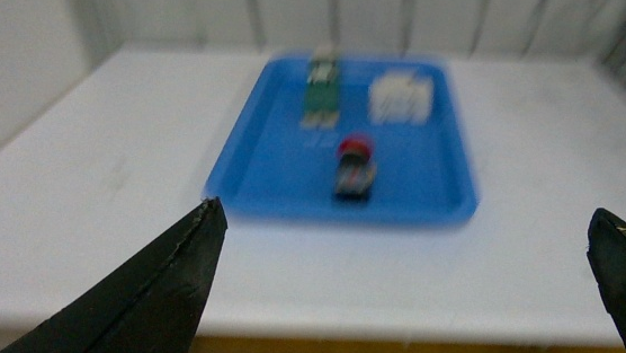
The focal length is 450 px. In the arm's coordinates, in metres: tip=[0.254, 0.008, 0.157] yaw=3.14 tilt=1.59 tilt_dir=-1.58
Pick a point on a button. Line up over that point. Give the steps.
Button: pixel (354, 166)
Going straight down, the gripper lands: below the picture
Error right in the picture: about -0.005 m
Error up in the picture: about 0.292 m
Picture right, in the arm's axes = (cos(yaw), sin(yaw)) = (cos(3.14), sin(3.14)) = (-1.000, 0.002)
Picture up, in the arm's axes = (-sin(yaw), cos(yaw)) = (-0.002, -1.000)
Move = error right * picture right + error up * picture up = -0.005 * (-1.000, 0.002) + 0.292 * (-0.002, -1.000) = (0.004, -0.292) m
Goal = tip + move = (0.254, 0.008) + (0.004, -0.292) = (0.258, -0.284) m
Distance to move = sqrt(0.004^2 + (-0.292)^2) = 0.292 m
Lined up before moving (within 0.02 m)? 0.292 >= 0.02, so no
